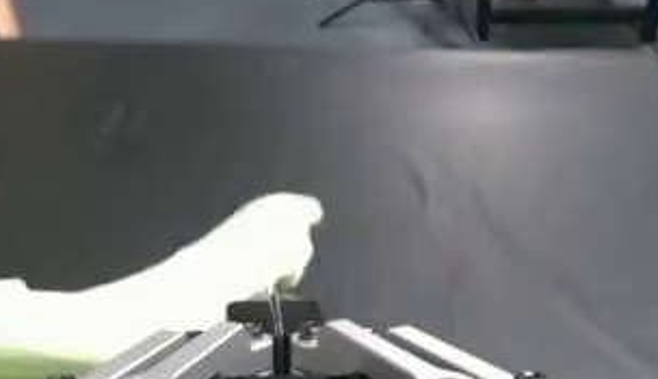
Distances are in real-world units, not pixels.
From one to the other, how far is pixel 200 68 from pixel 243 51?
1.50 inches

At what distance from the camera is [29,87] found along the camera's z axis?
1.571 feet

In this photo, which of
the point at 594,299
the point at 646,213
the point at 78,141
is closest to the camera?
the point at 594,299

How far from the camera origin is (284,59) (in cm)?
50.1

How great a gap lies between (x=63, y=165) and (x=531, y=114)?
0.28 m

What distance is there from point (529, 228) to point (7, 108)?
1.100 ft

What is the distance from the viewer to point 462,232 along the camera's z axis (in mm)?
360

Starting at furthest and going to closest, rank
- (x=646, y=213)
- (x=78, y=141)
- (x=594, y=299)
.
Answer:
1. (x=78, y=141)
2. (x=646, y=213)
3. (x=594, y=299)

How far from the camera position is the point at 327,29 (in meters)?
2.37

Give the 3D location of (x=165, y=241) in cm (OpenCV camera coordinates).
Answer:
(-8.3, 2.6, 35.5)

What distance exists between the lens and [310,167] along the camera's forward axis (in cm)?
40.2

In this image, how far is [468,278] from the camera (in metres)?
0.34

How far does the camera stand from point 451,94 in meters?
0.46

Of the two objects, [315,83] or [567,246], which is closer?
[567,246]

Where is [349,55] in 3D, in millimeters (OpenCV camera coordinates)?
(13, -95, 505)

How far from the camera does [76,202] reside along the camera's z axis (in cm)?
38.0

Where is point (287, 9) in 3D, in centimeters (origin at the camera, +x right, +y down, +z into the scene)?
(-15.5, -64.3, 251.7)

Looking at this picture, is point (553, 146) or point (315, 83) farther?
point (315, 83)

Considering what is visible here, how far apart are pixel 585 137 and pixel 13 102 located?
362mm

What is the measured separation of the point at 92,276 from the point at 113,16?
7.853ft

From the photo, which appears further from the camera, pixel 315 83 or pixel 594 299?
pixel 315 83

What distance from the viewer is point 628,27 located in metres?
2.35

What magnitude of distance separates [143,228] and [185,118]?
4.17 inches
